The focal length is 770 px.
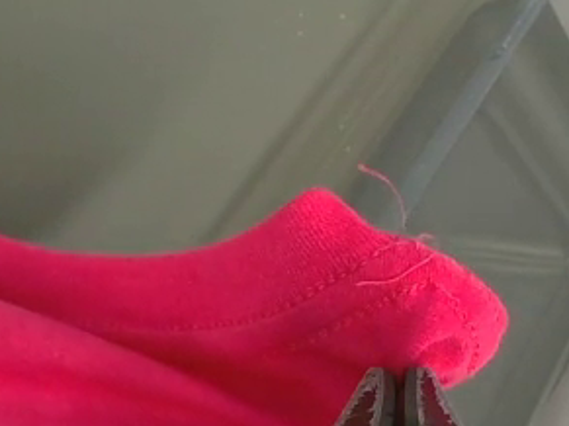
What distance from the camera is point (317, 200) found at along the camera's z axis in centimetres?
16.5

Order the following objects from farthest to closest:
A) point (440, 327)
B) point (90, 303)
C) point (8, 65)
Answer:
point (8, 65) > point (90, 303) > point (440, 327)

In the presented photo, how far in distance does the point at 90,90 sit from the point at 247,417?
194mm

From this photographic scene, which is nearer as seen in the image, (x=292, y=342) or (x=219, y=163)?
(x=292, y=342)

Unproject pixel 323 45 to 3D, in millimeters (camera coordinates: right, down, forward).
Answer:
(21, -84, 397)

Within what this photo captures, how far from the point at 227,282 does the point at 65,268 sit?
0.055m

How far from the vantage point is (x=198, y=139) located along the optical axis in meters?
0.360

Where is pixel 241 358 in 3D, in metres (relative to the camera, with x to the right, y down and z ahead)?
(-0.010, 0.034, 0.178)

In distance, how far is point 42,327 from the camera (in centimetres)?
20.6

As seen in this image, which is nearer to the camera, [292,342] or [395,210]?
[292,342]

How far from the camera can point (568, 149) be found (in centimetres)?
50.4

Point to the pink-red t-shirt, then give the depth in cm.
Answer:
(30, 352), 20.6 cm

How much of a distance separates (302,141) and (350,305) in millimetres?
238

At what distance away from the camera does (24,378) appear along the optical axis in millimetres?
207

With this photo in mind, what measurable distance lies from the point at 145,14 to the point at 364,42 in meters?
0.119

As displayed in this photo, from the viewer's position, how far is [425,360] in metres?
0.151

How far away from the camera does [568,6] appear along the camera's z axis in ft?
1.431

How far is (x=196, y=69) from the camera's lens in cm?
36.0
